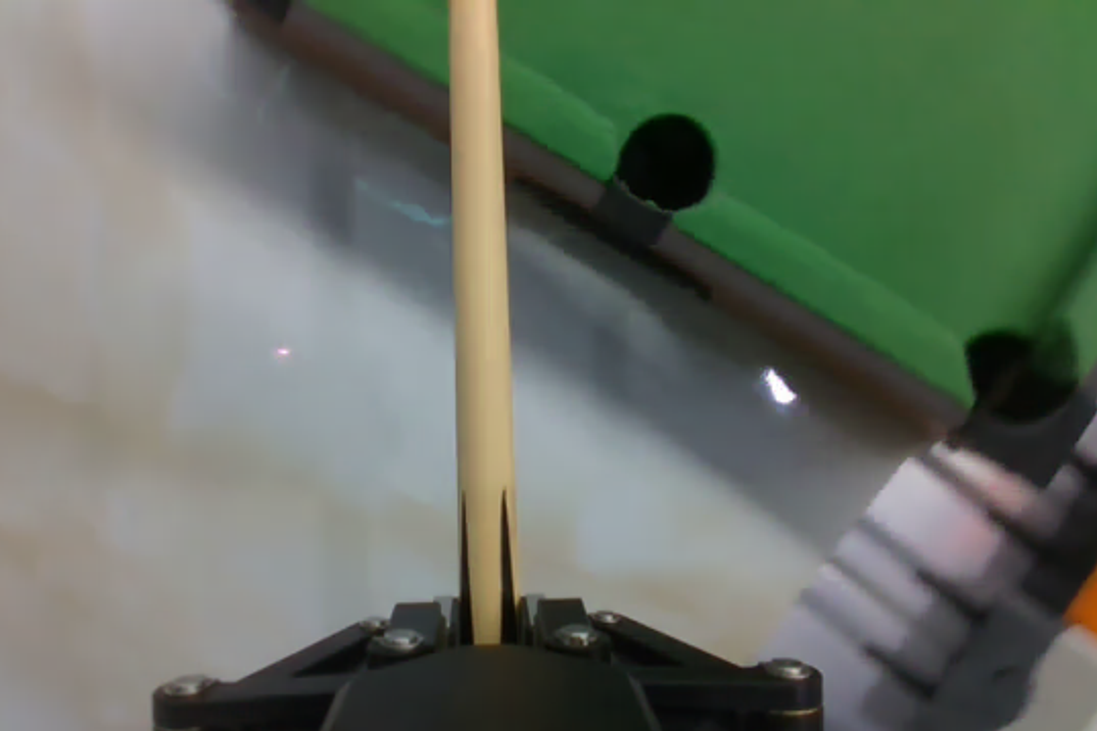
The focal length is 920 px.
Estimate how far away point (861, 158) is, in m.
0.33
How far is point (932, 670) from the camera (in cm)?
41.8
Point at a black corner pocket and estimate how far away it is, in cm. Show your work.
Pixel: (669, 154)
Edge pixels: (628, 141), (712, 183)
Span in the image = √((712 − 628)² + (183 − 141)²) = 94 px
Physical span ≈ 3.4 cm
Distance = focal length × physical span ÷ span in the image = 920 × 3.4 ÷ 94 = 33.3 cm
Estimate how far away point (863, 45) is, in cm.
32.8
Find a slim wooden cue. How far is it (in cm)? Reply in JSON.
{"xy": [487, 468], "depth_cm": 16.2}
